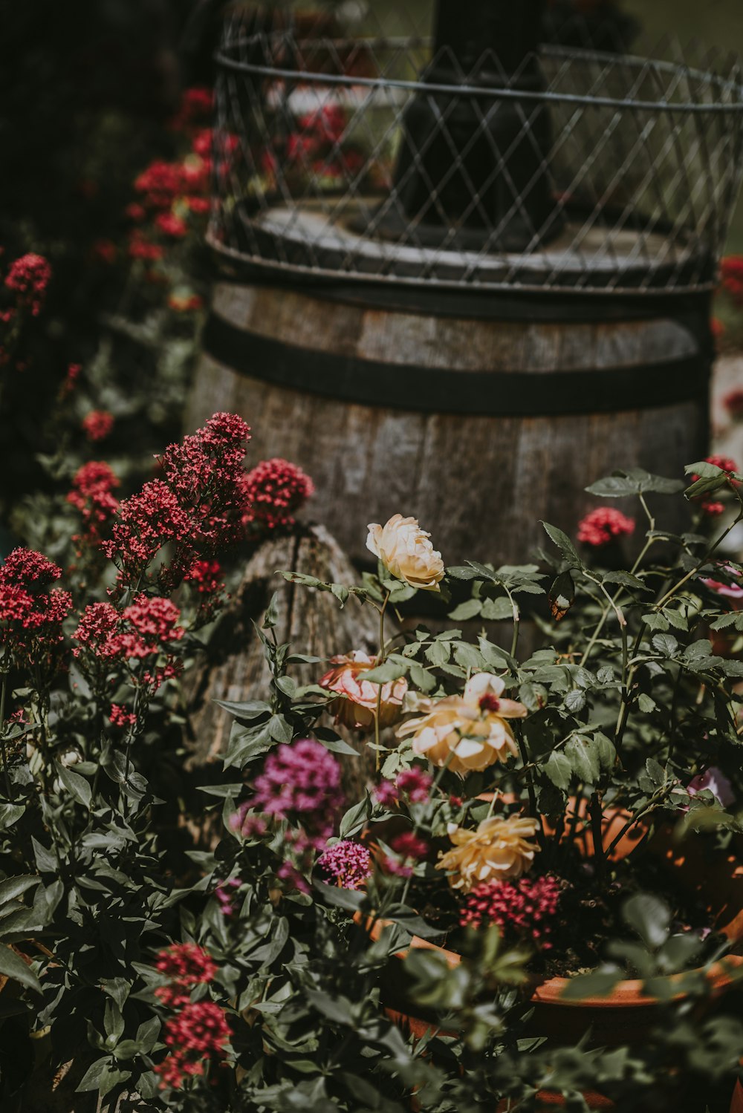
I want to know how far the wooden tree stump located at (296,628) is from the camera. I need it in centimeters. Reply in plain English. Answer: From the viewpoint of this photo, the wooden tree stump located at (296,628) is 151.1 cm away.
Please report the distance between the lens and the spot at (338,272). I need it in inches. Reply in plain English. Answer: Seen from the camera, the spot at (338,272) lies at a depth of 64.7 in.
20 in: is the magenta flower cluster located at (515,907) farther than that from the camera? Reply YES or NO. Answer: YES.
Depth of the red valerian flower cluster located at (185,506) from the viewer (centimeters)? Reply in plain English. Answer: The red valerian flower cluster located at (185,506) has a depth from the camera of 120.2 cm.
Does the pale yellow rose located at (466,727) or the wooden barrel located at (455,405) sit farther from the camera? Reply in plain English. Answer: Measured from the camera, the farther of the pale yellow rose located at (466,727) and the wooden barrel located at (455,405) is the wooden barrel.
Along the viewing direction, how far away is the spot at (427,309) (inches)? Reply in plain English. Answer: Along the camera's viewing axis, the spot at (427,309) is 63.7 in out.
